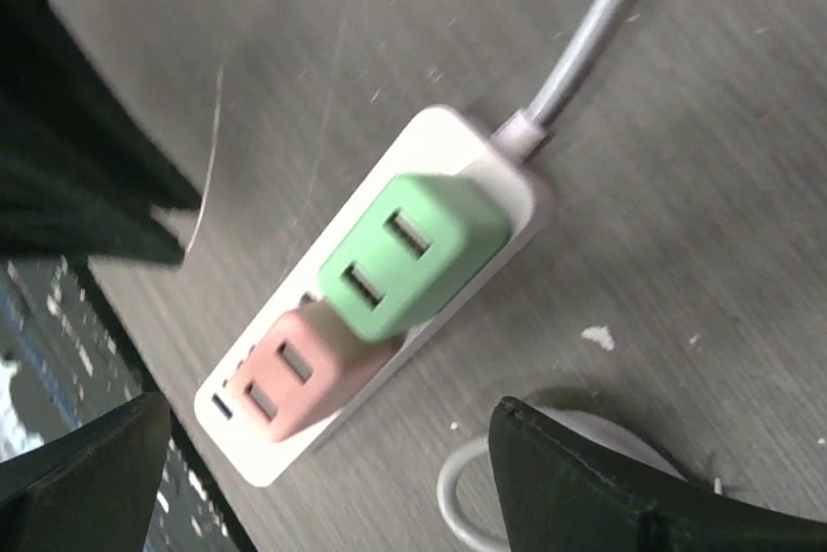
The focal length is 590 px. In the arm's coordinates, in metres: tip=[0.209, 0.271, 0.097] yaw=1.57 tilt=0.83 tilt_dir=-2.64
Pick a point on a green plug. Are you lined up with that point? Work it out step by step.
Green plug: pixel (434, 229)
Going straight down, the gripper lands at: (373, 381)
Offset right in the picture ≈ 0.024 m
Offset up in the picture ≈ 0.044 m
Picture right, in the arm's axes = (cos(yaw), sin(yaw)) = (cos(1.57), sin(1.57)) = (0.001, 1.000)
Picture up, in the arm's axes = (-sin(yaw), cos(yaw)) = (-1.000, 0.001)
Move = offset right × picture right + offset up × picture up = 0.024 × (0.001, 1.000) + 0.044 × (-1.000, 0.001) = (-0.044, 0.024) m
Target = tip + move = (0.209, 0.271) + (-0.044, 0.024) = (0.165, 0.295) m
Distance to move = √((-0.044)² + 0.024²) = 0.050 m
Lined up (within 0.02 m)? 0.050 ≥ 0.02, so no
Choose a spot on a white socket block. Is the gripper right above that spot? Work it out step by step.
White socket block: pixel (438, 147)
Going straight down, the gripper lands at: (373, 381)
Offset right in the picture ≈ 0.011 m
Offset up in the picture ≈ 0.069 m
Picture right, in the arm's axes = (cos(yaw), sin(yaw)) = (cos(1.57), sin(1.57)) = (0.001, 1.000)
Picture up, in the arm's axes = (-sin(yaw), cos(yaw)) = (-1.000, 0.001)
Move = offset right × picture right + offset up × picture up = 0.011 × (0.001, 1.000) + 0.069 × (-1.000, 0.001) = (-0.069, 0.011) m
Target = tip + move = (0.209, 0.271) + (-0.069, 0.011) = (0.140, 0.282) m
Distance to move = √((-0.069)² + 0.011²) = 0.070 m
Lined up (within 0.02 m)? 0.070 ≥ 0.02, so no
